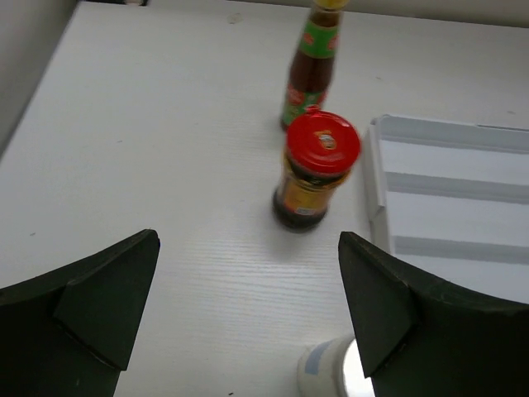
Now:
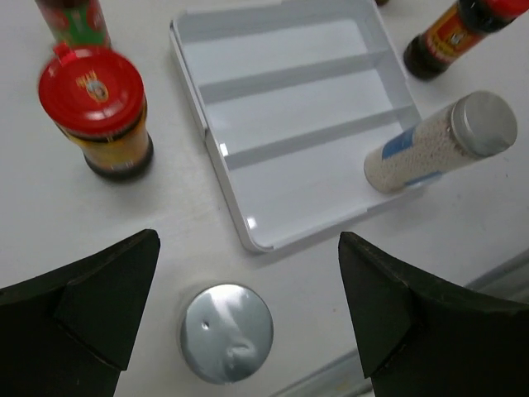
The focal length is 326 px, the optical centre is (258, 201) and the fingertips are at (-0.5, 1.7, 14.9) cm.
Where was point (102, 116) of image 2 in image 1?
[322, 158]
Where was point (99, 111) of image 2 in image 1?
[321, 155]
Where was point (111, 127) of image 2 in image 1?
[323, 170]
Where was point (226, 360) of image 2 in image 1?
out of view
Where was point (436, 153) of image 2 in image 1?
out of view
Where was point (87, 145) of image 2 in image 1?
[295, 180]
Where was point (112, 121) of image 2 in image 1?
[327, 165]
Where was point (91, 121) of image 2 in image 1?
[312, 158]
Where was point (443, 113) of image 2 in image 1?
out of view
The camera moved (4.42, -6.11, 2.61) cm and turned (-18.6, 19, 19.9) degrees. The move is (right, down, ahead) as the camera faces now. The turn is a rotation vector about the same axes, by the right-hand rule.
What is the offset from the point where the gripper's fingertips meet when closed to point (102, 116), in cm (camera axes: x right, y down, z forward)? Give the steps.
In image 1: (322, 158)
Lens distortion: small
With the camera's turn undone = (322, 158) rotated by (18.6, -19, -19.9) degrees = (174, 40)
Shift in y = 40 - 116 = -76 px
Pixels from centre = 40 - 201 = -161 px
Depth = (focal length · move down - pixels from centre · move ahead) / shift = (326 · (-6.11) - (-161) · 2.61) / (-76) = (-1991.86 - (-420.21)) / (-76) = -1571.65 / (-76) = 20.7 cm
Right of the camera = (x - centre x) · depth / focal length = (102 - 258) · 20.7 / 326 = -9.9 cm
Down from the camera = (y - centre y) · depth / focal length = (116 - 201) · 20.7 / 326 = -5.4 cm
From the fingertips = (right, down, depth) - fingertips = (-9.9, -5.4, 20.7) - (-0.5, 1.7, 14.9) = (-9.4, -7.1, 5.8) cm
Between the fingers? no
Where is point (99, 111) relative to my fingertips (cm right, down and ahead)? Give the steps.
In image 1: (321, 155)
Lens distortion: small
With the camera's turn undone = (321, 155) rotated by (18.6, -19, -19.9) degrees = (172, 37)
Shift in y = 37 - 111 = -74 px
Pixels from centre = 37 - 201 = -164 px
Depth = (focal length · move down - pixels from centre · move ahead) / shift = (326 · (-6.11) - (-164) · 2.61) / (-74) = (-1991.86 - (-428.04)) / (-74) = -1563.82 / (-74) = 21.1 cm
Right of the camera = (x - centre x) · depth / focal length = (99 - 258) · 21.1 / 326 = -10.3 cm
Down from the camera = (y - centre y) · depth / focal length = (111 - 201) · 21.1 / 326 = -5.8 cm
From the fingertips = (right, down, depth) - fingertips = (-10.3, -5.8, 21.1) - (-0.5, 1.7, 14.9) = (-9.8, -7.5, 6.2) cm
Between the fingers? no
